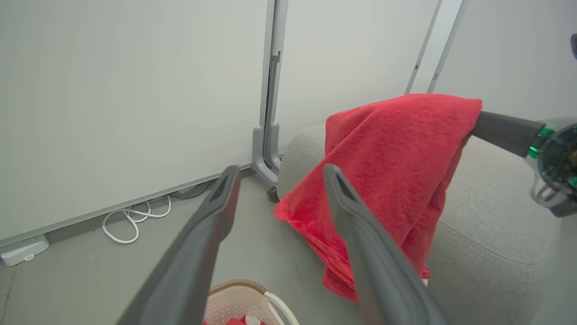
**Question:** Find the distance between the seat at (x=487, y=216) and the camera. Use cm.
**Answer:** The depth is 33.5cm.

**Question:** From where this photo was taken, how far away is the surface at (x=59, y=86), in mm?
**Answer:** It's about 436mm away.

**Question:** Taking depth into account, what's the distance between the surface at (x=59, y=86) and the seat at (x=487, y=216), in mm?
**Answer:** It's about 836mm.

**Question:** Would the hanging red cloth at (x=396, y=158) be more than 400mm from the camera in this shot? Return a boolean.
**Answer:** False

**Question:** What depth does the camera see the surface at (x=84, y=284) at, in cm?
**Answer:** Its depth is about 49.5cm.

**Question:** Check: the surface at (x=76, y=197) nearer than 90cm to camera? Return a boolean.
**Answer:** True

